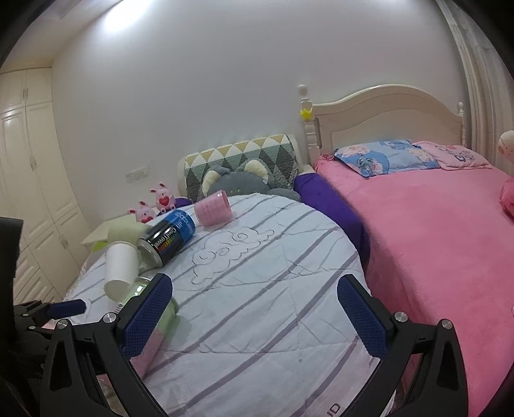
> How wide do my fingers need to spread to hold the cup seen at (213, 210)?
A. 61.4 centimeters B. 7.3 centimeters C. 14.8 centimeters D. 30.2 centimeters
B
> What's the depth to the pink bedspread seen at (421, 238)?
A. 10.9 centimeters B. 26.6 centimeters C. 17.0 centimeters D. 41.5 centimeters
D
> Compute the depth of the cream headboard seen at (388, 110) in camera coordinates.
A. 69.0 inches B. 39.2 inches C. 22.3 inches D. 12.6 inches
B
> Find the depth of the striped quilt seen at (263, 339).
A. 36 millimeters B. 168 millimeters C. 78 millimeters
B
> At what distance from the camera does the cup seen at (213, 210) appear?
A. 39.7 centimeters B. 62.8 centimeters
A
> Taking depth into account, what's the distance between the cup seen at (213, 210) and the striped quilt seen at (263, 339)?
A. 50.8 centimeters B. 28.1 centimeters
B
